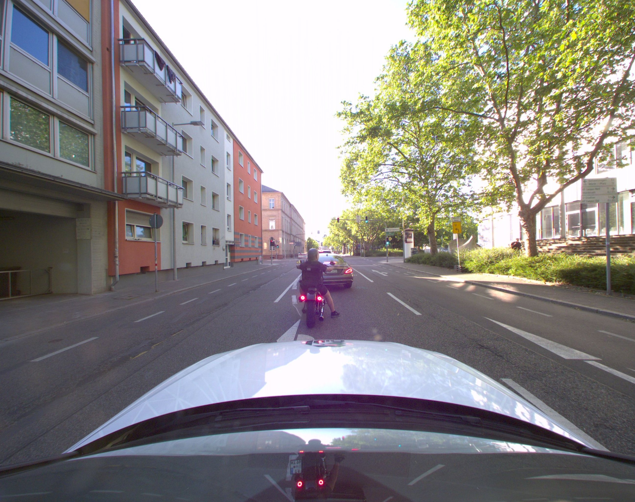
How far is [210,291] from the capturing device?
9.88 m

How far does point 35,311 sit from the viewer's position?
6579 millimetres

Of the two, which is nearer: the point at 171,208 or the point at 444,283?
the point at 444,283

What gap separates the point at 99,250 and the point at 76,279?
1.32 meters

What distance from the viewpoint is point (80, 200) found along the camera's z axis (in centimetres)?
851

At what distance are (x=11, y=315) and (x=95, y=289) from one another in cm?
290

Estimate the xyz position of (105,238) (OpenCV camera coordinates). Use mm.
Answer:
(-8574, -426, 9405)

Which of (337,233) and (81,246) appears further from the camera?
(337,233)

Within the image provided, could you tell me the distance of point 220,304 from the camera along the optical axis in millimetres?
7352

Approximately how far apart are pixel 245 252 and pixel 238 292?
54.0 feet

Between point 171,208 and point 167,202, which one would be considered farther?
point 171,208

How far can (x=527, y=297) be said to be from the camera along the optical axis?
304 inches

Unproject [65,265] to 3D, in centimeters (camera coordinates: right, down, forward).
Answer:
(-980, 60, 906)

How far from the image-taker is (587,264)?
8.36 meters

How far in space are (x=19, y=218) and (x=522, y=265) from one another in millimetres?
20701

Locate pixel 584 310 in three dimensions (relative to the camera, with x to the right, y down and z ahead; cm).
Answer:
(672, 153, 608)

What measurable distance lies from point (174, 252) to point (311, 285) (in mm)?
11295

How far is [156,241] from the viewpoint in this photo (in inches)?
482

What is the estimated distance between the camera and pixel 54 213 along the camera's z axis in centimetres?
815

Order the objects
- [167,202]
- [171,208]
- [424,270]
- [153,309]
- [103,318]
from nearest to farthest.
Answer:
[103,318] → [153,309] → [167,202] → [171,208] → [424,270]

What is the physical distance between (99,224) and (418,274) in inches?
646

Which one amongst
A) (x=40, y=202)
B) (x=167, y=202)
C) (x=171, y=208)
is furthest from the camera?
(x=171, y=208)

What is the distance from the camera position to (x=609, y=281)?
7397 mm
